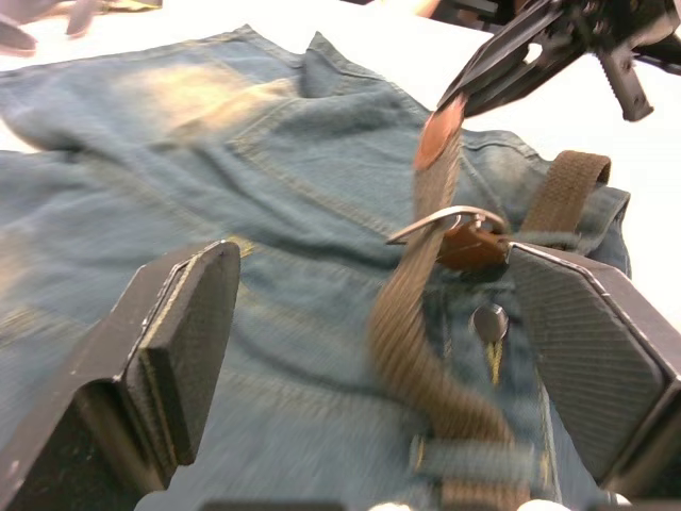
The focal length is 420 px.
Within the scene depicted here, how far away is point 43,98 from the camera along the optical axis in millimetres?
340

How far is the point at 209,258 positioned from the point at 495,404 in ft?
0.489

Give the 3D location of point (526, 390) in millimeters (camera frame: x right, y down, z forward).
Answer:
(84, 61, 184)

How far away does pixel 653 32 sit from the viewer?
0.200m

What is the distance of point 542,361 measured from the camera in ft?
0.301

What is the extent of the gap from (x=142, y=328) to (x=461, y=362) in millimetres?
160

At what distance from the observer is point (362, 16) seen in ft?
1.924

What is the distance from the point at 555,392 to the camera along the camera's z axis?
87 millimetres

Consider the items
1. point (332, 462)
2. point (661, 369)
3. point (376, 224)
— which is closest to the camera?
point (661, 369)

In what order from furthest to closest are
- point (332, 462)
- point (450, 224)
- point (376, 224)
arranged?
point (376, 224), point (450, 224), point (332, 462)

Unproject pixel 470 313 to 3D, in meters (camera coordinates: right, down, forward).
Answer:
(0.067, 0.030, 0.207)

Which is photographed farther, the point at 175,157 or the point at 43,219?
the point at 175,157

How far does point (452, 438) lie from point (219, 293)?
0.126m

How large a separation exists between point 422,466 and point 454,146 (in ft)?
0.470

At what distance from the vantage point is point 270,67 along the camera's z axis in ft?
1.409

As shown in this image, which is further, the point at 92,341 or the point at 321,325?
the point at 321,325

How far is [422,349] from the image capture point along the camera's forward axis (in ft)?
0.568

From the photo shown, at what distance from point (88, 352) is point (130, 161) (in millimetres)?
262

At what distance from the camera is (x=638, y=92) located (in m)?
0.213

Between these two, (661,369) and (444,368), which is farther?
(444,368)

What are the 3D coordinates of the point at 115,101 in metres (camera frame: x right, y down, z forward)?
(-0.187, -0.129, 0.353)

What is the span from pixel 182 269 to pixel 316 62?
0.367m

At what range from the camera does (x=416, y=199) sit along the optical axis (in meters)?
0.216
